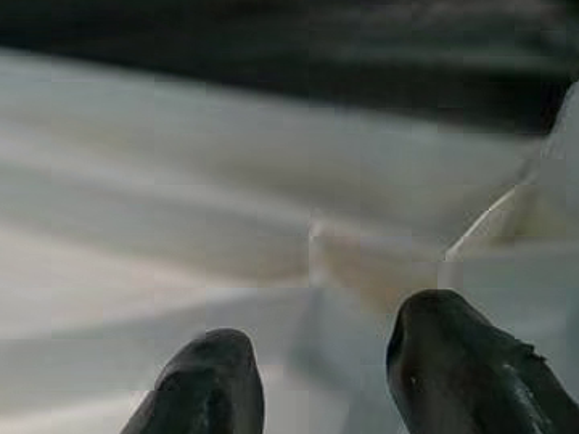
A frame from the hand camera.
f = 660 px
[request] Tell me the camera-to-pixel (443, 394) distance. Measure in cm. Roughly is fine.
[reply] It's roughly 8 cm from the lens.
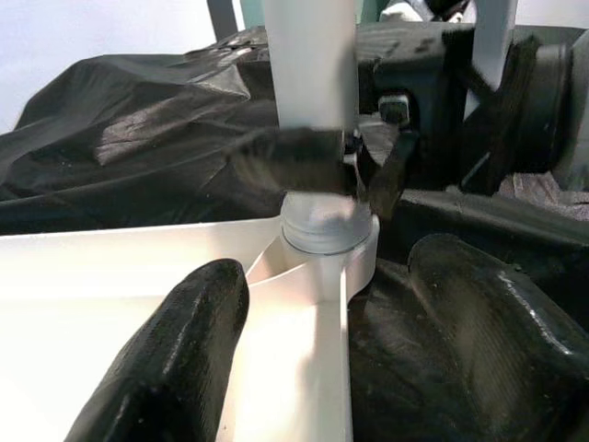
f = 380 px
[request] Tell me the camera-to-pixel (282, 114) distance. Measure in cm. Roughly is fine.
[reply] It's roughly 15 cm from the lens.
